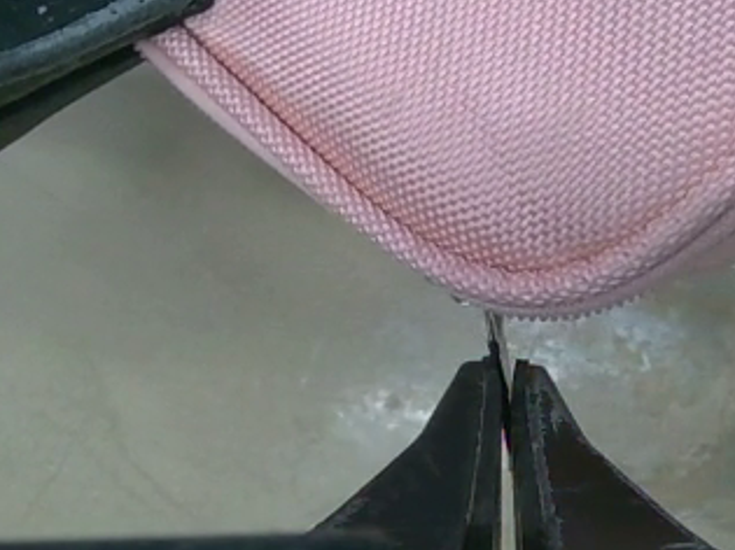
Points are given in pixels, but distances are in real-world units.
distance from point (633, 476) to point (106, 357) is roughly 152 mm
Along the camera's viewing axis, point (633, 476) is 210 mm out.
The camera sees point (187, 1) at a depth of 149 mm.
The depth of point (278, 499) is 252 mm.
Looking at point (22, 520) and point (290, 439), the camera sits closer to point (290, 439).
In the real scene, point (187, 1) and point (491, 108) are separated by 56 mm, point to point.
